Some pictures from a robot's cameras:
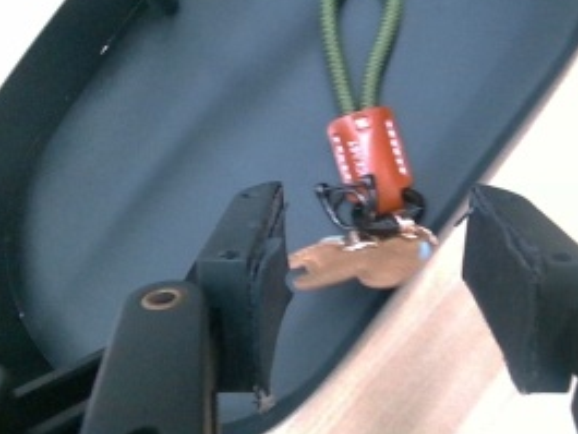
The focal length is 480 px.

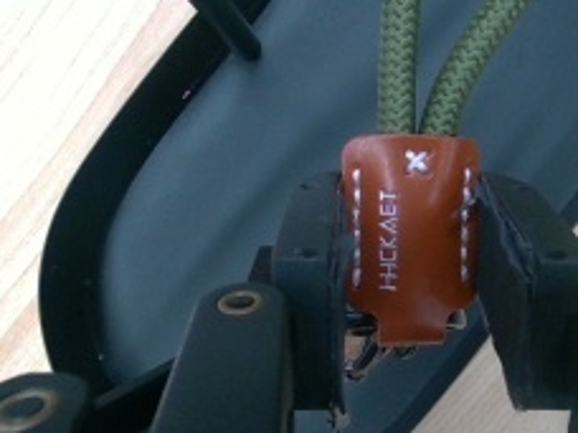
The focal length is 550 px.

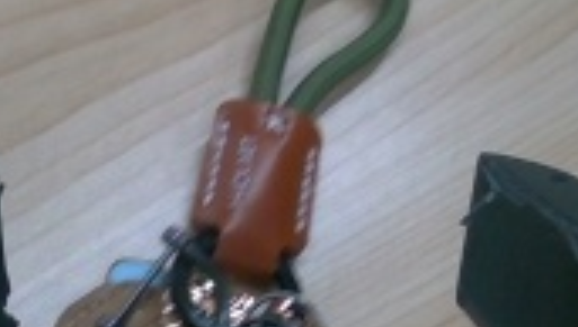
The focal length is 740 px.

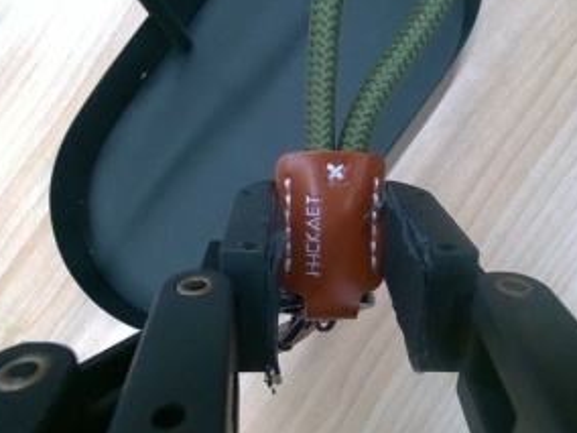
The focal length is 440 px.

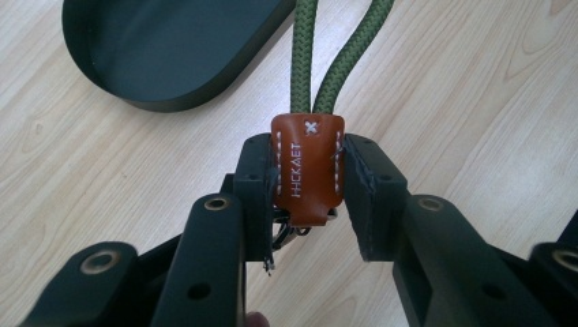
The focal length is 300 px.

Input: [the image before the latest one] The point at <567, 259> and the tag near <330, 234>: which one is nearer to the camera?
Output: The tag near <330, 234>.
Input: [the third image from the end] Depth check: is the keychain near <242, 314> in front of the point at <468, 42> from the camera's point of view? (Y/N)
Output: Y.
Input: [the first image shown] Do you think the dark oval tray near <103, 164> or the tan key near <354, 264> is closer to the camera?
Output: The tan key.
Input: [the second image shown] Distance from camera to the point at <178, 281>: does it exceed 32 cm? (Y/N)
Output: N.
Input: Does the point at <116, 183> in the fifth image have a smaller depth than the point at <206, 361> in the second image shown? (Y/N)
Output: N.
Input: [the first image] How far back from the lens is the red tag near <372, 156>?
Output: Around 17.4 cm.
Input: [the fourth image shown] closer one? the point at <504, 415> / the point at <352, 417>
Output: The point at <504, 415>.
